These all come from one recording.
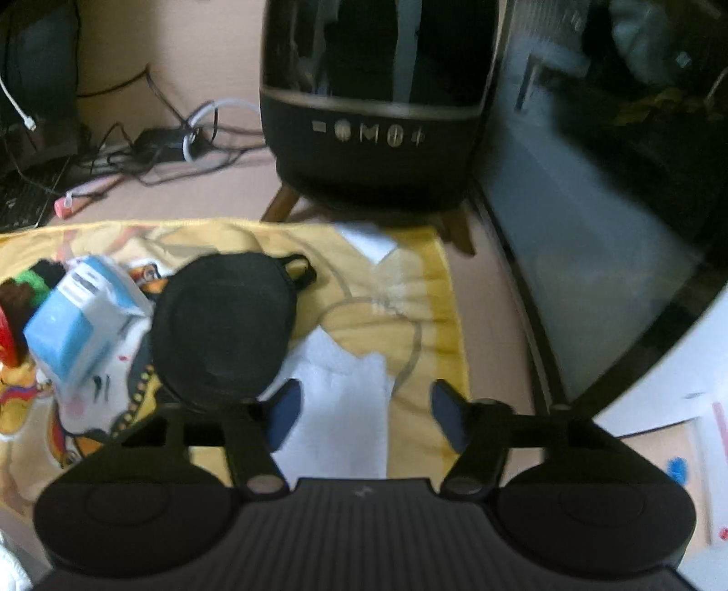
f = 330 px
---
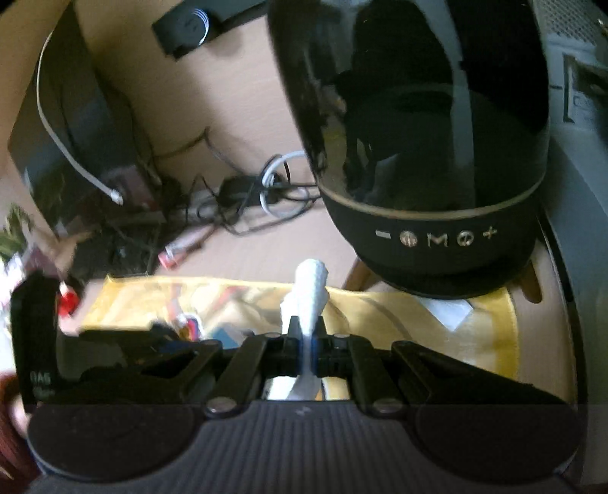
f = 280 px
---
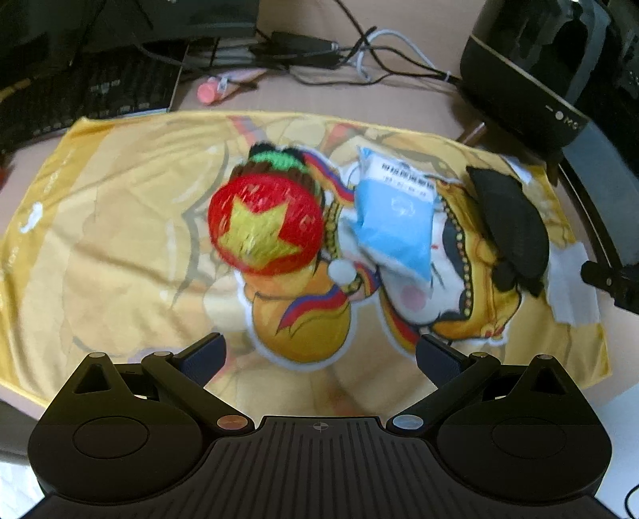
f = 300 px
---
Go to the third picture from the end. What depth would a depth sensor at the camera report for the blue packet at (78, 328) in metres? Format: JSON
{"answer_m": 0.181}
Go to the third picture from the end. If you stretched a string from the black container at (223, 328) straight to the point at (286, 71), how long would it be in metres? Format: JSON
{"answer_m": 0.192}
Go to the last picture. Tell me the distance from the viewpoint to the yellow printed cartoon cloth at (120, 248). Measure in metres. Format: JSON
{"answer_m": 0.225}
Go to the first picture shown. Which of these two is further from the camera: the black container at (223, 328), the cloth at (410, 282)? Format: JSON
{"answer": "cloth"}
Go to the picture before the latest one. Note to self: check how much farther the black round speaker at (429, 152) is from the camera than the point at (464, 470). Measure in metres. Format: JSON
{"answer_m": 0.099}
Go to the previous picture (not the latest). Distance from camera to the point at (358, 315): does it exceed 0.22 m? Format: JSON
{"answer": true}
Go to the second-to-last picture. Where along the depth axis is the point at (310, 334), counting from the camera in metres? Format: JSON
{"answer_m": 0.110}
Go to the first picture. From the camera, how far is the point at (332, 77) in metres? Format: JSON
{"answer_m": 0.191}
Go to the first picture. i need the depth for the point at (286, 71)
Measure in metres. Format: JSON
{"answer_m": 0.201}
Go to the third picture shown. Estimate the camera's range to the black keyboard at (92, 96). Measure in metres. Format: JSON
{"answer_m": 0.290}
